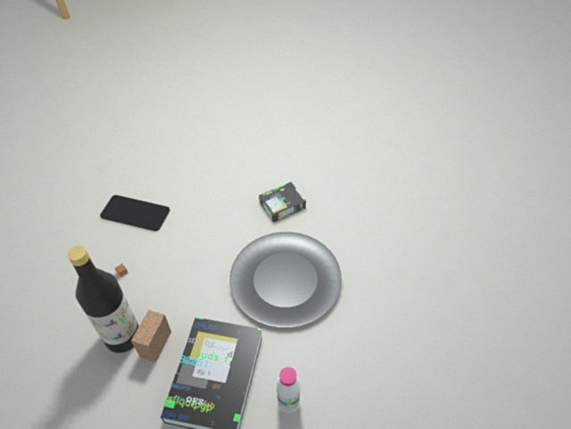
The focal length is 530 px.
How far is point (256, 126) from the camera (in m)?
1.503
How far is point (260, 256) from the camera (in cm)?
121.1
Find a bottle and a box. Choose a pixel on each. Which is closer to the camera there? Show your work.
Bottle: at (288, 391), depth ~ 91.7 cm
Box: at (152, 336), depth ~ 101.4 cm
Comparison: 91.7 < 101.4
Answer: bottle
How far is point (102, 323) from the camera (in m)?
0.977
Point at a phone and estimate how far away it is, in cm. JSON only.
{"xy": [135, 213], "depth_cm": 129.6}
